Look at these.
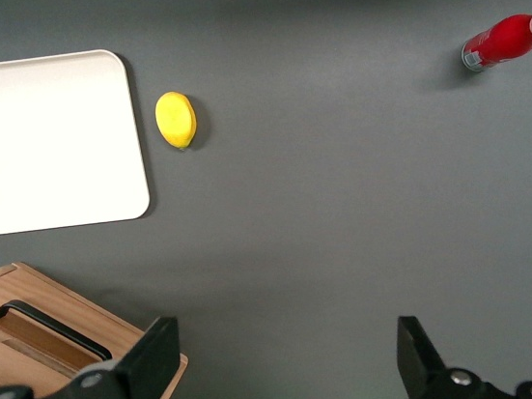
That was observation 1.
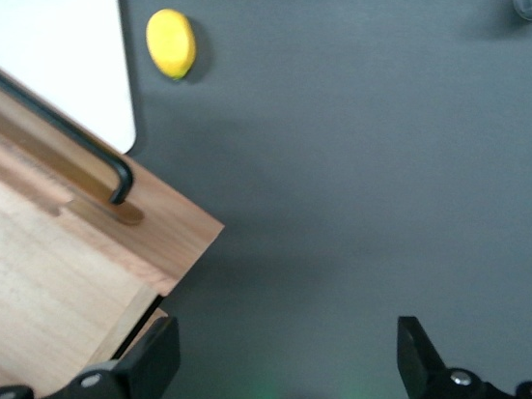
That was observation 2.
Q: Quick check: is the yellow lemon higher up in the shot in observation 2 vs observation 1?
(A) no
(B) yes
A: (B) yes
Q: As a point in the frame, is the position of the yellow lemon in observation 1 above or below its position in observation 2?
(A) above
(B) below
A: (B) below
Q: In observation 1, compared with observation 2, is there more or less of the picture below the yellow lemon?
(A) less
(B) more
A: (A) less
